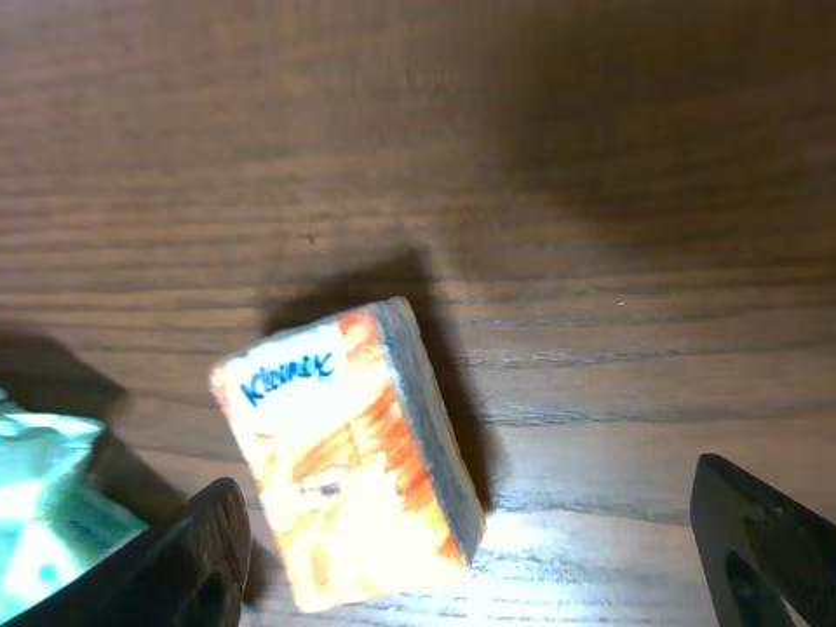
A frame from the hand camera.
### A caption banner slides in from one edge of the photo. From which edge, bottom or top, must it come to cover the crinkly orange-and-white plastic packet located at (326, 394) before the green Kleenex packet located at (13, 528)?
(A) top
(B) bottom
A

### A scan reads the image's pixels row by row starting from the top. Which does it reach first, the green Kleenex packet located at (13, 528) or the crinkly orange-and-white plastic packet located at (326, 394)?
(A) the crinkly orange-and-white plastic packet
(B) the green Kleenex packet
A

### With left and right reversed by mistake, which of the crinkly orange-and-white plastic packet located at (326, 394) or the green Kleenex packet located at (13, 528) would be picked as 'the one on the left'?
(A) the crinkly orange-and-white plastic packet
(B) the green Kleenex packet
A

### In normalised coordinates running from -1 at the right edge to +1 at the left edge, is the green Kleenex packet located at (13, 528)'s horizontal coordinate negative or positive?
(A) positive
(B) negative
A

